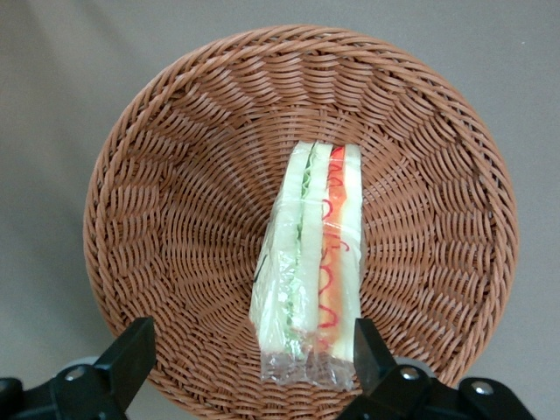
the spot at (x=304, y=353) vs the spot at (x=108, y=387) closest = spot at (x=108, y=387)
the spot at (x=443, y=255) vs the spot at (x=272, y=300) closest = spot at (x=272, y=300)
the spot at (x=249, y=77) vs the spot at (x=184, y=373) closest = spot at (x=249, y=77)
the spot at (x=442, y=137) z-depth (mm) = 220
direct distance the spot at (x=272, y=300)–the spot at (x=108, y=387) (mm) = 76
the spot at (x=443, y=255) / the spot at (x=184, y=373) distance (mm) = 219
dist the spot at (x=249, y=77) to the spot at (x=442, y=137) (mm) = 132
